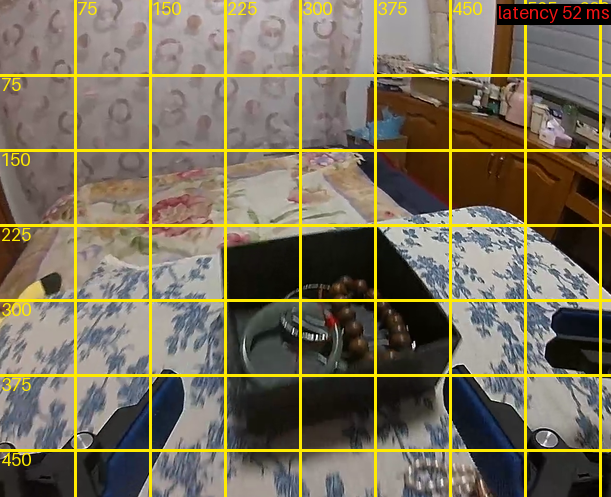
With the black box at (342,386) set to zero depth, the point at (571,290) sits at 12 centimeters.
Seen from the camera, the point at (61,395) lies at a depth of 19 centimeters.
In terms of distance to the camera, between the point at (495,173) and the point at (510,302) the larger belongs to the point at (495,173).
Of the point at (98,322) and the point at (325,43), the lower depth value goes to the point at (98,322).
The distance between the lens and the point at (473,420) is 8 centimeters.
